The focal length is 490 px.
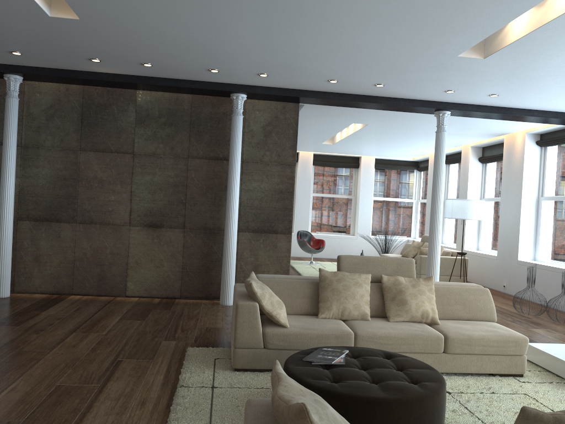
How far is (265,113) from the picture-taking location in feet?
23.1

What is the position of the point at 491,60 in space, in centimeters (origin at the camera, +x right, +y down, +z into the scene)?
(213, -154, 498)

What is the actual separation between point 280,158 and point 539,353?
13.3 ft

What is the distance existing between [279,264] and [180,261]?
1.42 m

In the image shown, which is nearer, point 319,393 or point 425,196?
point 319,393

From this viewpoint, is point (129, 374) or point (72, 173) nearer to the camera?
point (129, 374)

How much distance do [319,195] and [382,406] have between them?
1177 cm

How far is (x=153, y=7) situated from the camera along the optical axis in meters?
4.12

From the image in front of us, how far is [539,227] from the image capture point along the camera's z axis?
8895 millimetres

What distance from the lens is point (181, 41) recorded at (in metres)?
4.96

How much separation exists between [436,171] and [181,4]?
4.44m

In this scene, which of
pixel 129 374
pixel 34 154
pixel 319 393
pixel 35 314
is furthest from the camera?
pixel 34 154

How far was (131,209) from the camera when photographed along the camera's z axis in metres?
6.84

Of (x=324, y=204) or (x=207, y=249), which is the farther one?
(x=324, y=204)

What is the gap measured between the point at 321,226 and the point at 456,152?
4335 mm

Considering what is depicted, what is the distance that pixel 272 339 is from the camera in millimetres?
3995

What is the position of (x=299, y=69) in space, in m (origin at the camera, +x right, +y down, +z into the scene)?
(0.20, -1.66, 5.71)

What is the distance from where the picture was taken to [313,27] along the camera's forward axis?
172 inches

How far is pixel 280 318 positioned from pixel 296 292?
0.60 m

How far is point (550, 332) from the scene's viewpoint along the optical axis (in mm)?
6176

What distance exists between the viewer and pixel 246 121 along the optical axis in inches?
276

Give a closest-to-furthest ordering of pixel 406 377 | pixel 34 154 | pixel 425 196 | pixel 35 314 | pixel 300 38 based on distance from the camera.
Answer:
pixel 406 377 < pixel 300 38 < pixel 35 314 < pixel 34 154 < pixel 425 196

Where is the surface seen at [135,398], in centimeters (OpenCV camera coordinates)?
(-102, 129, 338)
